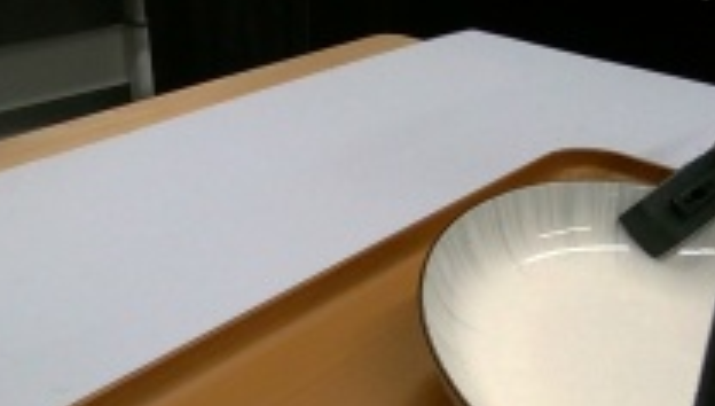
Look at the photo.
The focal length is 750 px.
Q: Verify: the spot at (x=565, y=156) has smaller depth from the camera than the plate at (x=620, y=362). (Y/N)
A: N
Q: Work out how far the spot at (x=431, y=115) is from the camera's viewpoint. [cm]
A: About 56.4 cm
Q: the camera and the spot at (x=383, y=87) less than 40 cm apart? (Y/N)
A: N
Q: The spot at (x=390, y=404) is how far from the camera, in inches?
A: About 10.9 in
